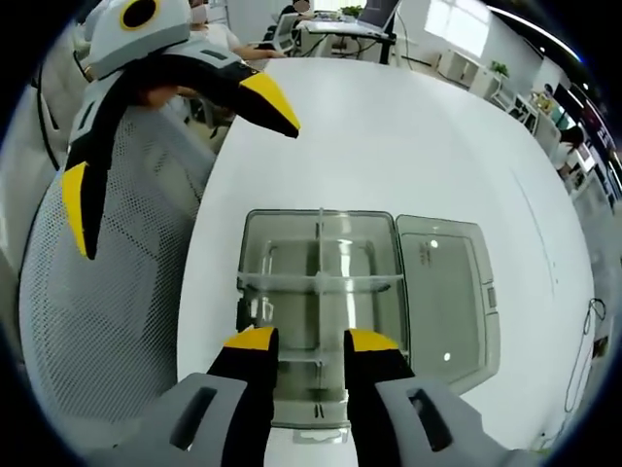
> Range to the point at (311, 191)?
1: 876 mm 2: 441 mm 3: 222 mm
3
> Range to the point at (158, 347)?
1: 169 mm 2: 81 mm 3: 39 mm 4: 352 mm
1
> Range to the point at (370, 258)?
1: 187 mm 2: 294 mm
1
> Range to the point at (150, 215)?
1: 115 mm 2: 182 mm 3: 73 mm
2
> Range to the point at (431, 343)?
1: 192 mm 2: 84 mm 3: 291 mm 4: 127 mm
4
> Range to the point at (248, 88)?
1: 42 mm 2: 61 mm 3: 88 mm 4: 129 mm
3
> depth of the point at (169, 356)
1: 109 mm 2: 297 mm 3: 180 mm
3
> Let me check the distance from the point at (311, 191) to the point at (169, 356).
1: 151 mm 2: 272 mm
2
